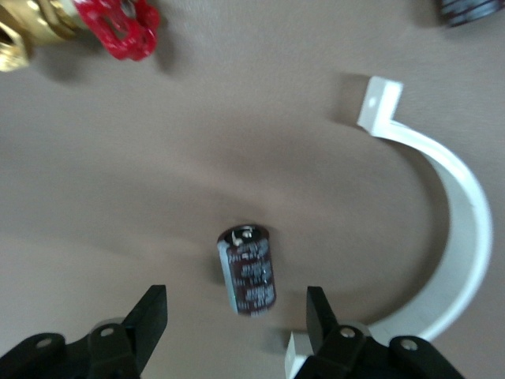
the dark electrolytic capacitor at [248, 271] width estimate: 29mm
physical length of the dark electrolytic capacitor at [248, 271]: 54mm
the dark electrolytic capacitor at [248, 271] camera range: 174mm
